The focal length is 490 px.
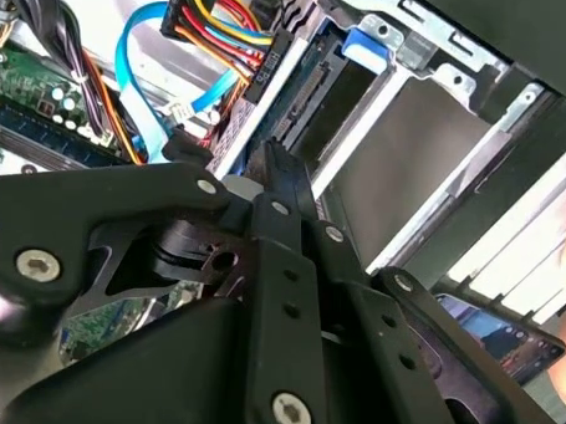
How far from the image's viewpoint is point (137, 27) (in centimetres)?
31.9

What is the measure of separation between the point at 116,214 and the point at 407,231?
0.491ft

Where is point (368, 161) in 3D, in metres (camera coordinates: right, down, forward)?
(0.056, -0.033, 0.328)

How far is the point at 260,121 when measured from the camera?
0.680 feet

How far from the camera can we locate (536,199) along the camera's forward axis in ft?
1.346

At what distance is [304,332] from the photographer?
0.081 metres

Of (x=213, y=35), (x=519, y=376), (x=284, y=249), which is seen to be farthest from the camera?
(x=519, y=376)

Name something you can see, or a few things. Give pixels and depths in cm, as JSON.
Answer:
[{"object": "disk", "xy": [329, 75], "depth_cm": 19.2}]

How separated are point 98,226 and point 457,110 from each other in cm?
21.0

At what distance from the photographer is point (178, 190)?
0.106m

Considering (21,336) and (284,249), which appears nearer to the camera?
(21,336)

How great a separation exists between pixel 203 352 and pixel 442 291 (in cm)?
39.7

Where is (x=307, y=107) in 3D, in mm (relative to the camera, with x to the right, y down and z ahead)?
(10, -42, 198)

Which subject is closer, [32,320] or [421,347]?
[32,320]

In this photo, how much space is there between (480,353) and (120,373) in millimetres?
80

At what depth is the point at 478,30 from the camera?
0.167 meters

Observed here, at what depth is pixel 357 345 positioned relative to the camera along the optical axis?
9.4 centimetres

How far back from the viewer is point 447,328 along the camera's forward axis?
0.374ft
